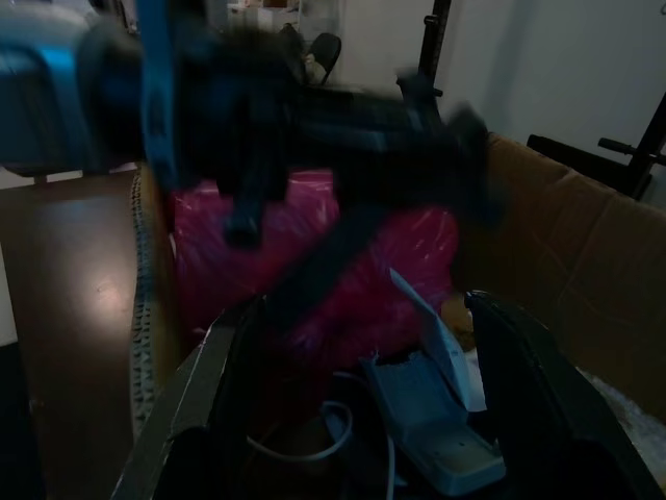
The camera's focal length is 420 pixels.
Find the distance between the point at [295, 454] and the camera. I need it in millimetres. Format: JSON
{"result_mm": 274}
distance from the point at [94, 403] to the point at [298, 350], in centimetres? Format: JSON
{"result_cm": 14.9}
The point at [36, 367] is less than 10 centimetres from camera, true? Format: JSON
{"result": false}
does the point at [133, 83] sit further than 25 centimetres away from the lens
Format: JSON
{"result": false}
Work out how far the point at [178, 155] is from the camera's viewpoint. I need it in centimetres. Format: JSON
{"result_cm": 13.3}
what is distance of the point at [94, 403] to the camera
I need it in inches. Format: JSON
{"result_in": 11.3}
